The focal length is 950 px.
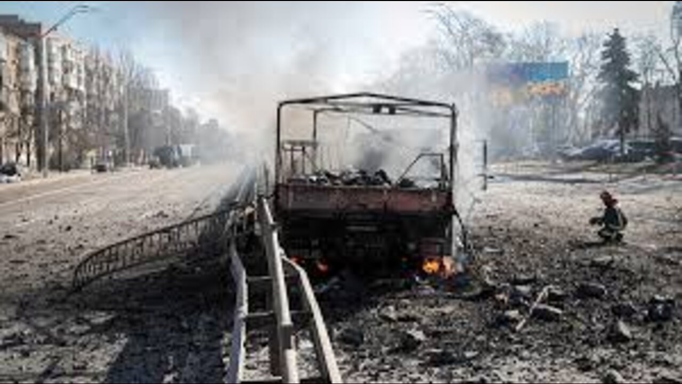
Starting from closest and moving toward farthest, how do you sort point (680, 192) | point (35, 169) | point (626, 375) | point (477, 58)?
point (626, 375) < point (680, 192) < point (477, 58) < point (35, 169)

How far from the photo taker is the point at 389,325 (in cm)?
976

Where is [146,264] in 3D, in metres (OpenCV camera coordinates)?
(-3.03, 1.13, 14.80)

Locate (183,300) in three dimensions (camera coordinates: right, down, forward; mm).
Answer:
(-1892, 1303, 11406)

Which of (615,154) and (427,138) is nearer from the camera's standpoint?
(427,138)

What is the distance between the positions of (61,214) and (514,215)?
12915 millimetres

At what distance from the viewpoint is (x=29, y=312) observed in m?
10.8

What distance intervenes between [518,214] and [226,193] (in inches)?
619

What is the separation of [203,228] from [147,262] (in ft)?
20.8

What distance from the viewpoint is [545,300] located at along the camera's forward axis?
1082cm

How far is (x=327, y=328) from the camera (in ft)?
31.9

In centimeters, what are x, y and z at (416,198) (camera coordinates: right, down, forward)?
(99, 9, 1231)

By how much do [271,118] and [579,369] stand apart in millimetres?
40167

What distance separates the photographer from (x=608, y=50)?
6344 centimetres

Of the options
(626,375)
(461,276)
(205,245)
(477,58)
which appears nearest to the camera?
(626,375)

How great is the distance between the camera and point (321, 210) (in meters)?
12.3

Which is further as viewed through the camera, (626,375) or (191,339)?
(191,339)

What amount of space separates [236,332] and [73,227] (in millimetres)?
16288

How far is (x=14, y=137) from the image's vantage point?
77312 millimetres

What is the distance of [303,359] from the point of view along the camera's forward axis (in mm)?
8445

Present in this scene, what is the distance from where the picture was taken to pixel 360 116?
27.6 metres

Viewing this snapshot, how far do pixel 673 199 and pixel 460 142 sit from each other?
7.59 metres

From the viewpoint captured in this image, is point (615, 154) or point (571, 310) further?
point (615, 154)
